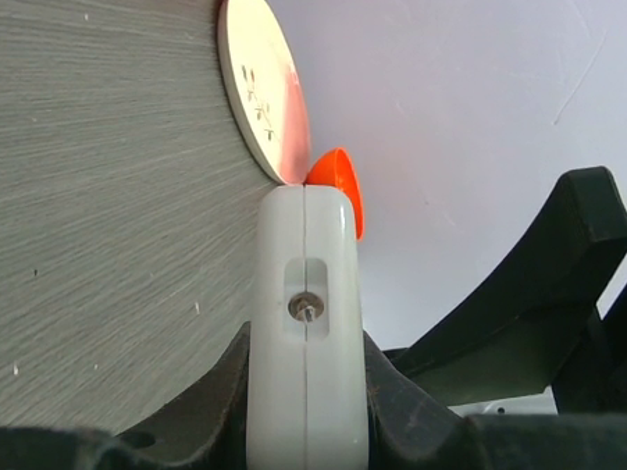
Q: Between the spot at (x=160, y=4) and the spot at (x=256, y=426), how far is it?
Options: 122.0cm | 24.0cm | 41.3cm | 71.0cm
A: 41.3cm
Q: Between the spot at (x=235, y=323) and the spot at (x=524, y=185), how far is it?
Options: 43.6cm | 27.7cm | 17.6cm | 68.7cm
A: 43.6cm
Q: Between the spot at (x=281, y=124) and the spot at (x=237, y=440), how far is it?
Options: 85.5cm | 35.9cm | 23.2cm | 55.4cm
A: 55.4cm
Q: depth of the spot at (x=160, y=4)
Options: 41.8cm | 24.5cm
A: 41.8cm
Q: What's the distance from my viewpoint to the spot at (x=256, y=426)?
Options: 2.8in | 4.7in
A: 2.8in
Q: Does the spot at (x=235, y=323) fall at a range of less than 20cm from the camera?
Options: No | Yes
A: No
